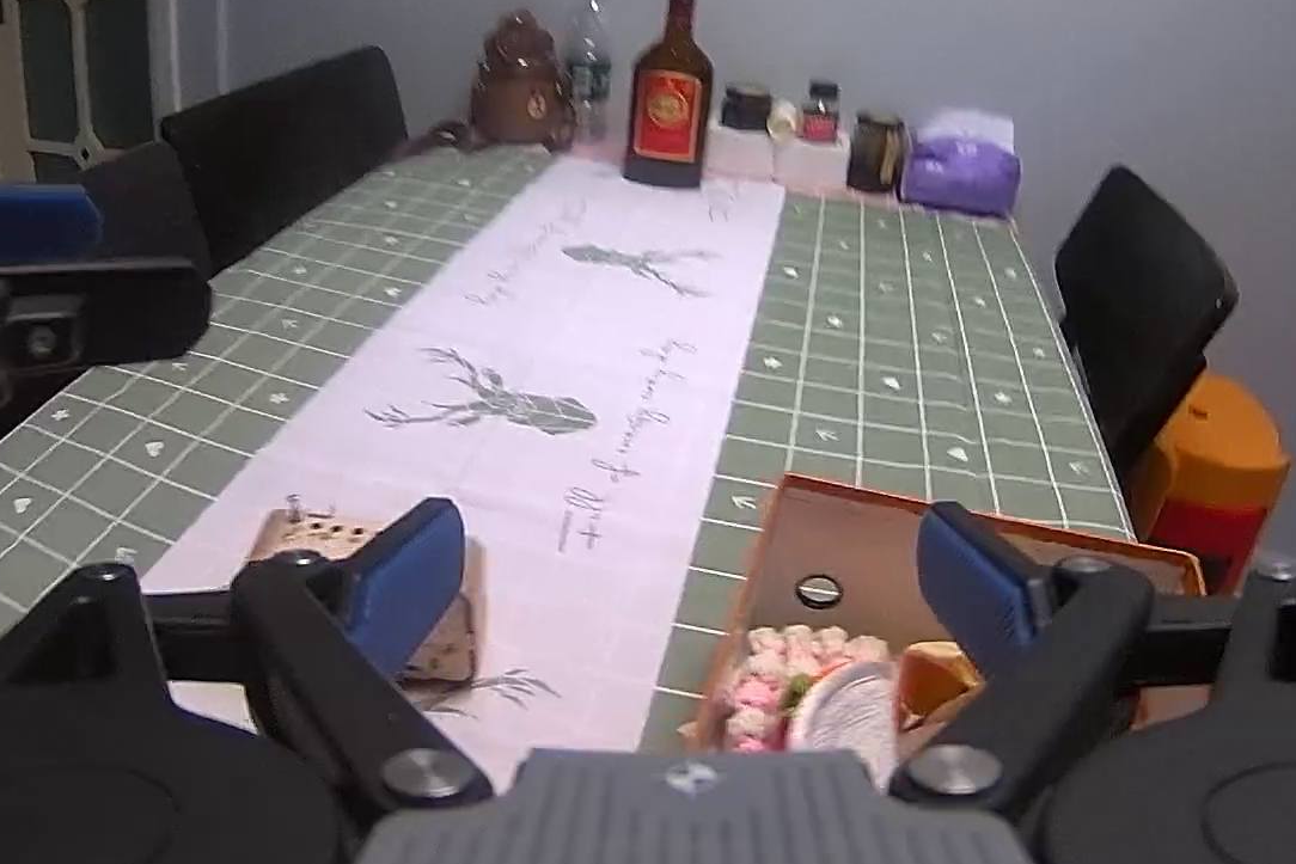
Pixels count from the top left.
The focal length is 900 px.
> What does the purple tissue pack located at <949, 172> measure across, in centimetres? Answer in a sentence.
The physical width of the purple tissue pack located at <949, 172> comes out to 9.5 cm.
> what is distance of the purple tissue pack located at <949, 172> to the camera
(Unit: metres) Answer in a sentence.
The distance between the lens and the purple tissue pack located at <949, 172> is 1.106 m.
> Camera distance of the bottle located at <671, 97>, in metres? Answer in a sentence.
The bottle located at <671, 97> sits 1.047 m from the camera.
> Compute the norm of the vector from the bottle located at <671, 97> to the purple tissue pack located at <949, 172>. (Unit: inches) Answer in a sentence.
The purple tissue pack located at <949, 172> lies at a distance from the bottle located at <671, 97> of about 14.4 in.
